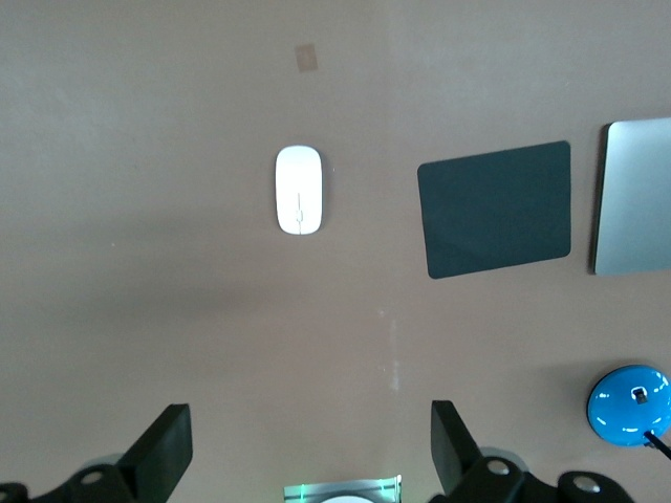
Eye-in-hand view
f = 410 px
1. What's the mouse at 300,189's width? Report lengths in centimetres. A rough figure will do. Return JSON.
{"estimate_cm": 6}
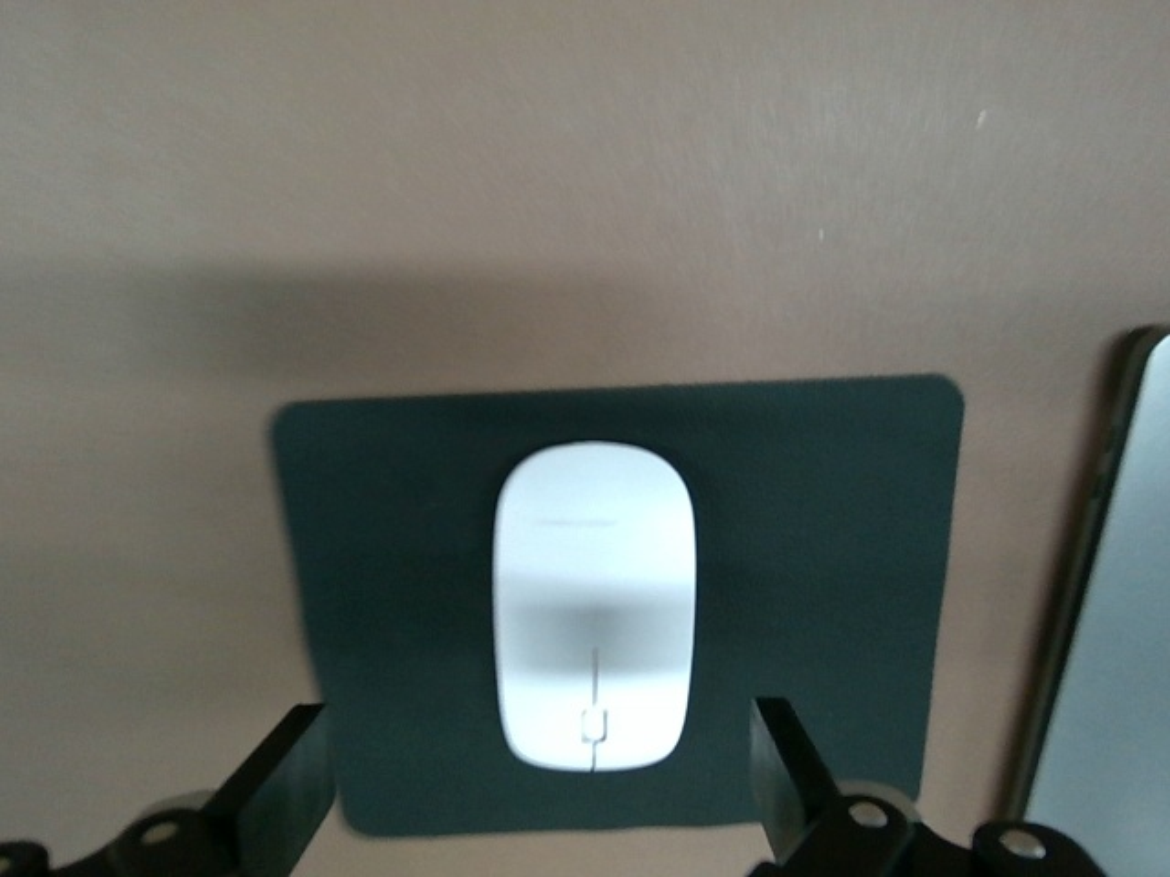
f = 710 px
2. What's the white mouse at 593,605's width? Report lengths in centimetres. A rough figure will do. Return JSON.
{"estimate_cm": 6}
